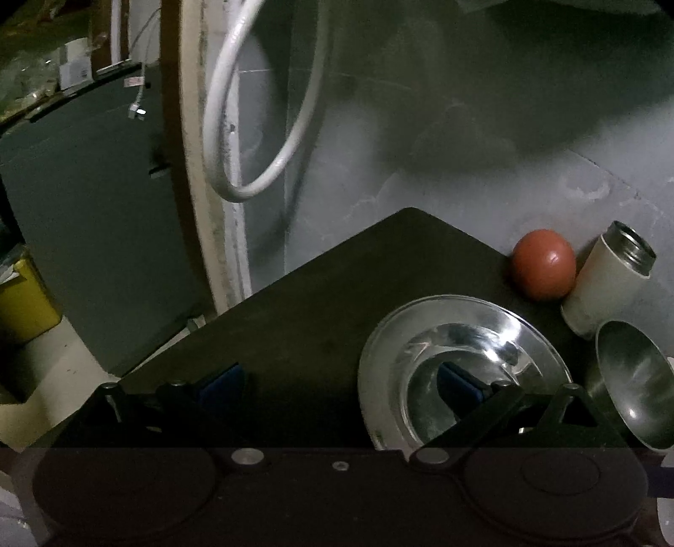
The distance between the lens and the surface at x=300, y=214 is 54.0cm.
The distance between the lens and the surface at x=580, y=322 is 23.6cm.
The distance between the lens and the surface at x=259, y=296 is 23.7cm.
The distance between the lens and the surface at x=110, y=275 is 70.4cm.
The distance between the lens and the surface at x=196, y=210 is 48.0cm.
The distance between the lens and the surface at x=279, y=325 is 22.1cm.
